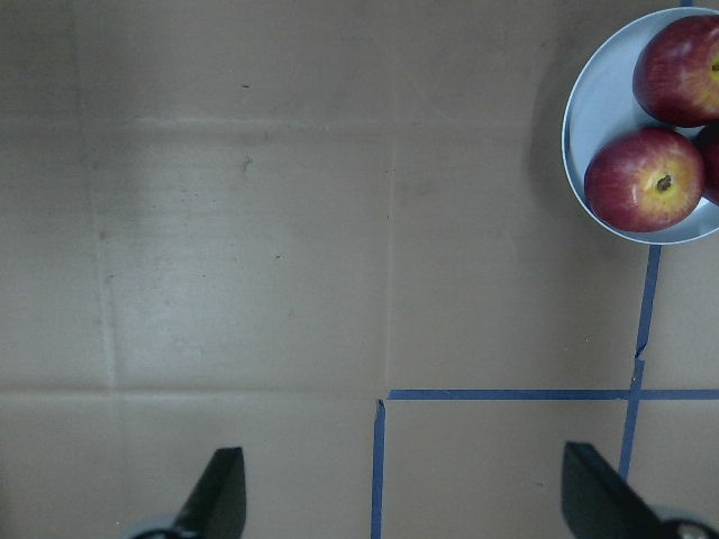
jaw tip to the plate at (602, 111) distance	37.1cm
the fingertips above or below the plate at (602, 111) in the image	below
